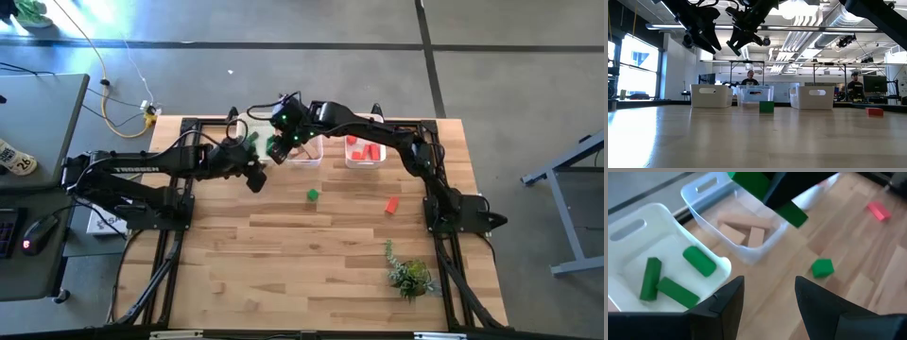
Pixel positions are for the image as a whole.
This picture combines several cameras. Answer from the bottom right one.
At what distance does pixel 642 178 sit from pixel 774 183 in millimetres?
1977

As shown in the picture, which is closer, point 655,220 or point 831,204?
point 655,220

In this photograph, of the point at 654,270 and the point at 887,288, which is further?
the point at 887,288

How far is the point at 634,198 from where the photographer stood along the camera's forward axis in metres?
1.33

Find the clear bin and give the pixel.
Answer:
(748, 249)

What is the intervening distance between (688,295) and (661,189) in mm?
1571

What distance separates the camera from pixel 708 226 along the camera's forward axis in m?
0.30

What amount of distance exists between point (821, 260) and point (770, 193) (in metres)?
0.24

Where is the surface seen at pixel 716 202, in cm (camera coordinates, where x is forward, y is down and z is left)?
(37.6, -13.8, 10.6)

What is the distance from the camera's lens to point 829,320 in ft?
0.22

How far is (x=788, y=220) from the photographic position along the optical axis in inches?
4.94

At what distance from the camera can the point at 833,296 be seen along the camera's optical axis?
0.07 m

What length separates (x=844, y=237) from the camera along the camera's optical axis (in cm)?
37.5

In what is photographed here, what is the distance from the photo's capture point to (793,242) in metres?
0.35

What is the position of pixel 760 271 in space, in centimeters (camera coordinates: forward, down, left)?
(31.0, 2.8, -0.5)

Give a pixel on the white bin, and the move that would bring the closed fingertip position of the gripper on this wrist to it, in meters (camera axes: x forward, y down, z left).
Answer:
(636, 251), offset (0.181, -0.031, 0.247)

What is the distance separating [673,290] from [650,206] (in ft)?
0.50

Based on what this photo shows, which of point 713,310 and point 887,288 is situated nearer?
point 713,310

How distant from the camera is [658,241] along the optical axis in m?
0.31
